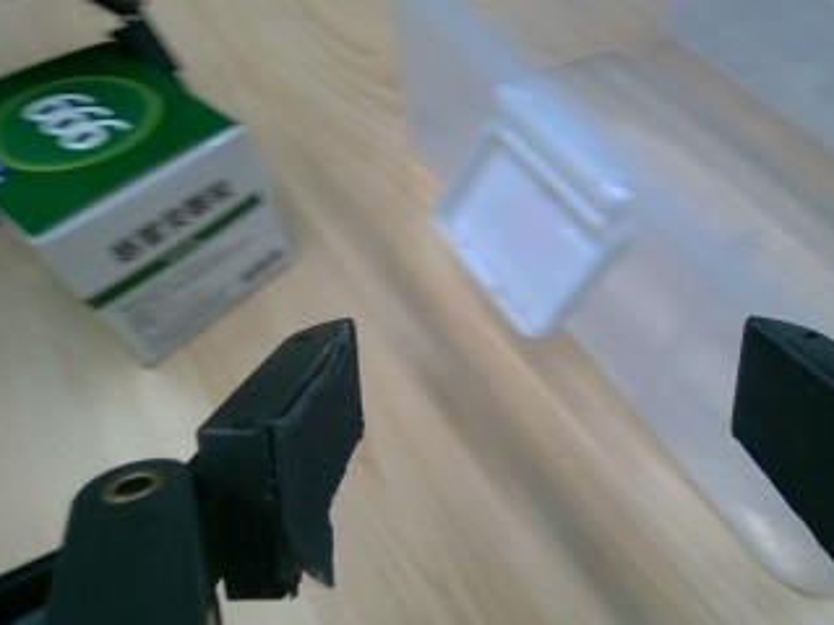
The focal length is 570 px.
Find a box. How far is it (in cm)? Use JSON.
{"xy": [110, 170], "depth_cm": 18.5}
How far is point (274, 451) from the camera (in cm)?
6.5
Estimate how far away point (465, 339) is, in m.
0.244
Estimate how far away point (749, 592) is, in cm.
19.3
